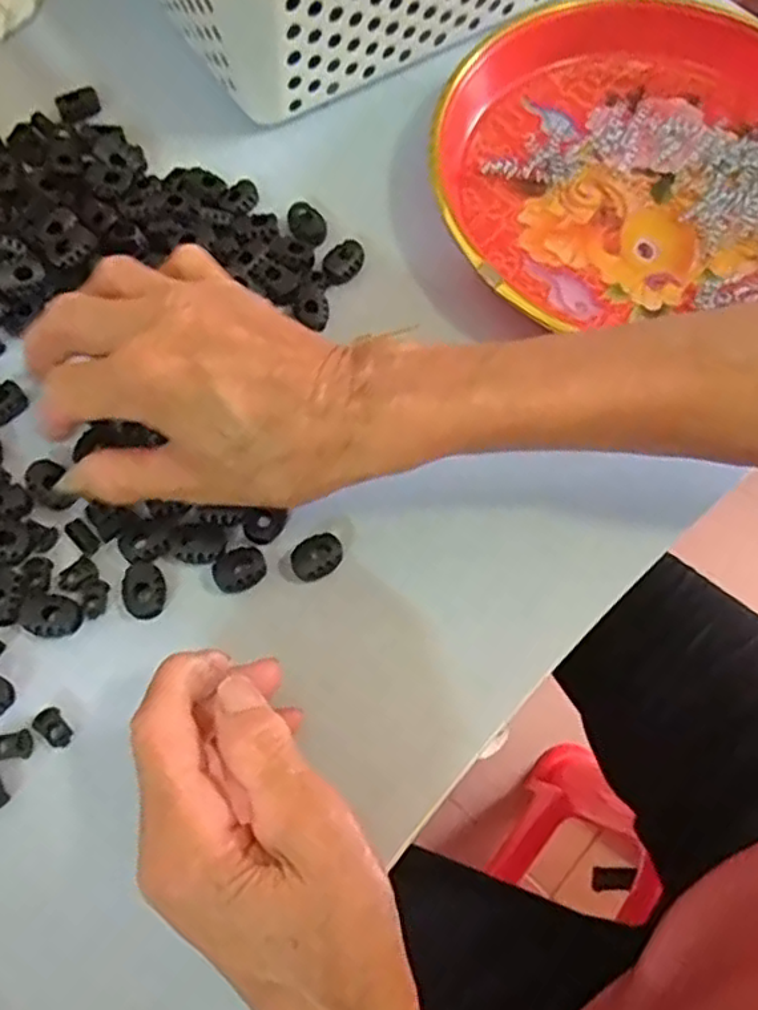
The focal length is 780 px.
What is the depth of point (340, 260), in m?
0.374
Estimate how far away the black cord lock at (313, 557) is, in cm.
32.2
